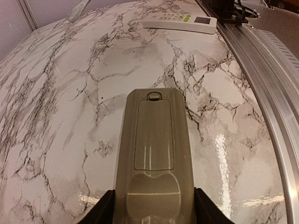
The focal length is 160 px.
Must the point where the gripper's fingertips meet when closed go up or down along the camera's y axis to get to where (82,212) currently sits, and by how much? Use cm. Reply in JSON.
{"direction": "down", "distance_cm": 1.9}

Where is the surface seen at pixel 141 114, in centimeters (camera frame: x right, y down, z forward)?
(-0.8, -0.1, 11.3)

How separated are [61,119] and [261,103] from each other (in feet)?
0.695

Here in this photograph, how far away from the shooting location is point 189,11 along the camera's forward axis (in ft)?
1.058

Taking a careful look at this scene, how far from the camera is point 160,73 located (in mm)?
177

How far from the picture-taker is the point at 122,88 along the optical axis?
0.556 ft

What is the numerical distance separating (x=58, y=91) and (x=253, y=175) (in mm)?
232

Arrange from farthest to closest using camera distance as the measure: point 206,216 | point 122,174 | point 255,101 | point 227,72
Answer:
point 227,72
point 255,101
point 122,174
point 206,216

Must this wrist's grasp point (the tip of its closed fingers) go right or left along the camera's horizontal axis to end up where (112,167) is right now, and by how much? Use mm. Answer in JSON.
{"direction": "left", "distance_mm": 32}

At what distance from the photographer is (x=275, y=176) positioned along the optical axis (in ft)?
0.301

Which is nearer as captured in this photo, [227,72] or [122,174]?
[122,174]

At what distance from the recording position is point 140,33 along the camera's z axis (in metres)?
0.256

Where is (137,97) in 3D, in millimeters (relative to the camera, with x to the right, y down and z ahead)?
(-12, -15, 126)

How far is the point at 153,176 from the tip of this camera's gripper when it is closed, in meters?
0.020

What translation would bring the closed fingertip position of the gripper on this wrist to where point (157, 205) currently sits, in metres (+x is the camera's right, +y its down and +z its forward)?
(0.002, -0.005, -0.018)

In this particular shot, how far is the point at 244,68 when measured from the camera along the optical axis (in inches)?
6.69

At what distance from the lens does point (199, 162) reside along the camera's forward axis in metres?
0.111

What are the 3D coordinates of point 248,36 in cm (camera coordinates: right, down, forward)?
(17.3, -14.3, 22.4)

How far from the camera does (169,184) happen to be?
8.2 cm

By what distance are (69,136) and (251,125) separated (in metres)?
0.171

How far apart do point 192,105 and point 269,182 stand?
3.79 inches

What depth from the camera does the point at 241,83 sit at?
15.4 cm

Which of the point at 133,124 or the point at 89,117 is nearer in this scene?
the point at 133,124

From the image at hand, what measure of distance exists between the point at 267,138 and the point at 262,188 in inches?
1.80

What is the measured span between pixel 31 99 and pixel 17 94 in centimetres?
5.5

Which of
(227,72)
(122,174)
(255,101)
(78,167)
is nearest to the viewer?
(122,174)
